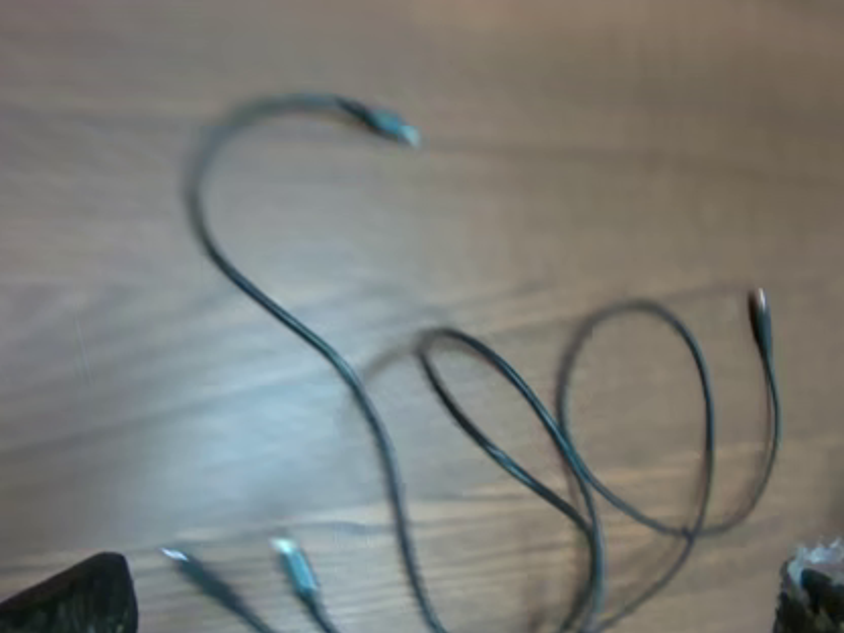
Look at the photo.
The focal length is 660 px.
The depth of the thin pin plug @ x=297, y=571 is 12.9 inches.
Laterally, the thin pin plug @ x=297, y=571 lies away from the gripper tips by 3.3 inches left.
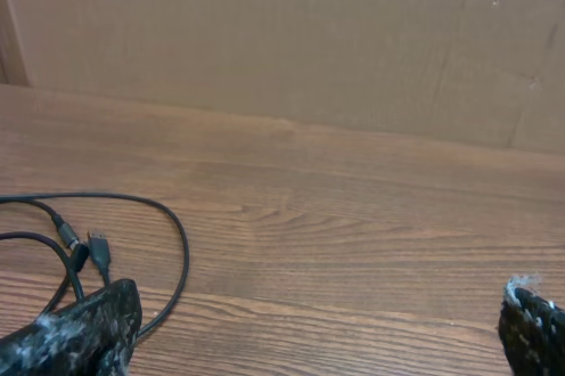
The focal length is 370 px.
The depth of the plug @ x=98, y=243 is 12.5 inches.
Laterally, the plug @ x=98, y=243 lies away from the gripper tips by 7.7 inches left.
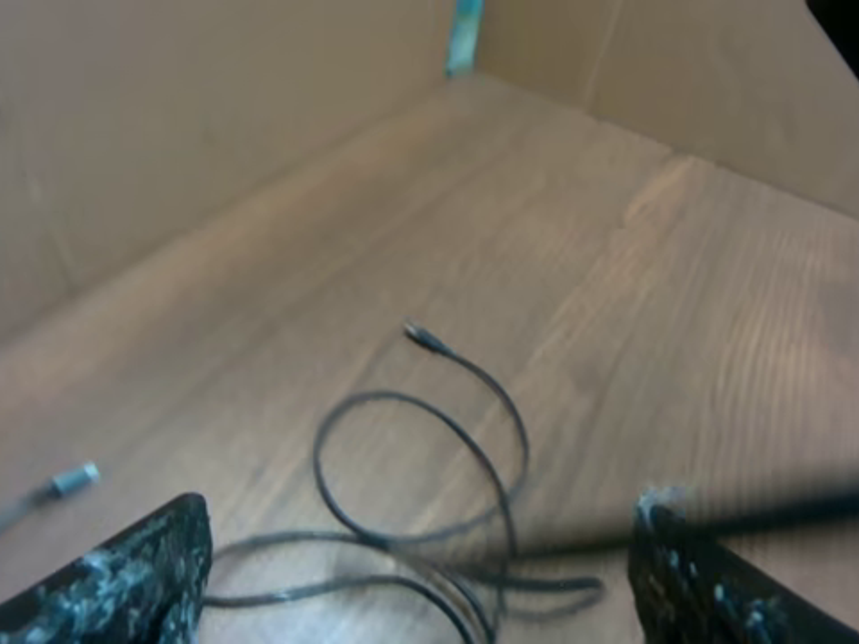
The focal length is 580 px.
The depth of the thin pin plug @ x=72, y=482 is 16.3 inches.
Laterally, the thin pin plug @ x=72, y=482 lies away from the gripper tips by 10.1 inches left.
